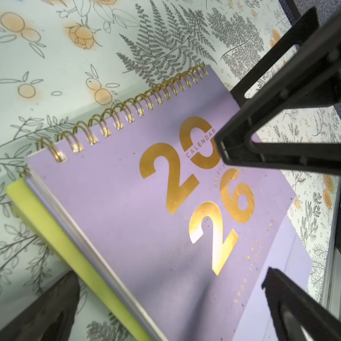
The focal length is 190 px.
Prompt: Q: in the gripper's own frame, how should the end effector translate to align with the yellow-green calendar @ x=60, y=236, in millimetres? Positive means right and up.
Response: (-50, 23)

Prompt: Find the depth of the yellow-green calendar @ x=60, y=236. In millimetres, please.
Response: 87

